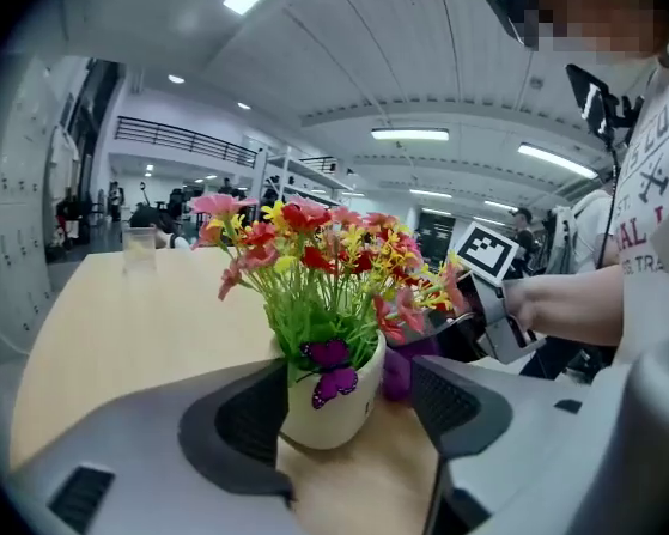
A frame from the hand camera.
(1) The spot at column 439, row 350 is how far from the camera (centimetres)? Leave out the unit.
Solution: 17.4
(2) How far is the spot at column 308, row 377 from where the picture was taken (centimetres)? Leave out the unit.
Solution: 10.7
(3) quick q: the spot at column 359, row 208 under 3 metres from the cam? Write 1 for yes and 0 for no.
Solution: 0
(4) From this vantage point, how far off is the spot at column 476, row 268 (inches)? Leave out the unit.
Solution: 6.2
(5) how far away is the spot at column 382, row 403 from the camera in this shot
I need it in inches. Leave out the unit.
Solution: 6.9
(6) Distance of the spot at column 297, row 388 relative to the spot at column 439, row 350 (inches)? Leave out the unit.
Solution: 6.3
